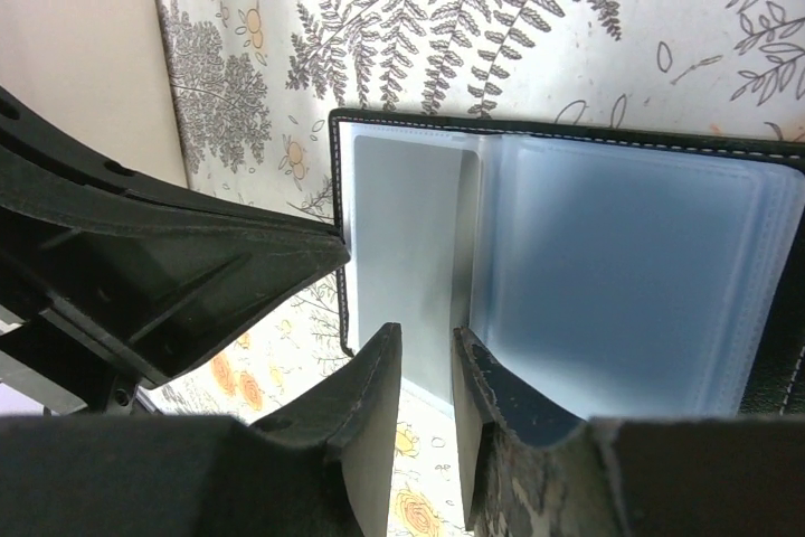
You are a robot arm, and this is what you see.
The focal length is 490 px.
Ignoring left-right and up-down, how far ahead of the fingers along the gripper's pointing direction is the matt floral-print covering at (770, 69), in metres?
0.011 metres more.

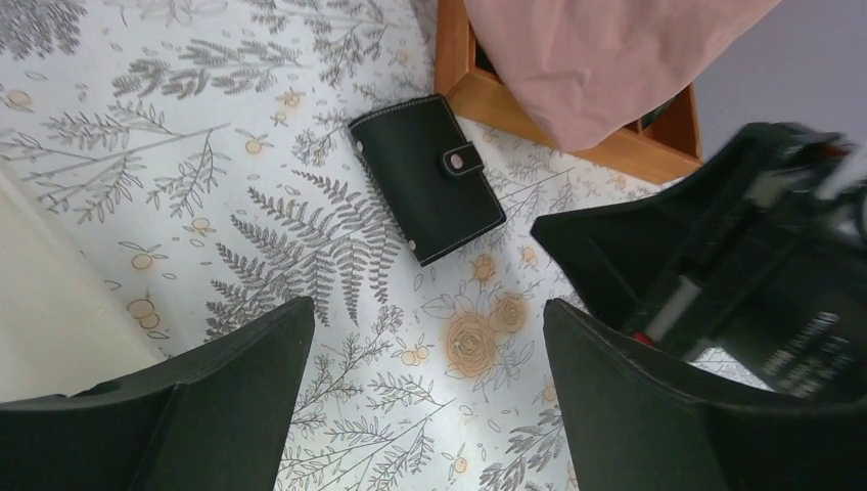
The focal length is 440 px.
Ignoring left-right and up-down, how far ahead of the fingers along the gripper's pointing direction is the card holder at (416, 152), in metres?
0.156 metres more.

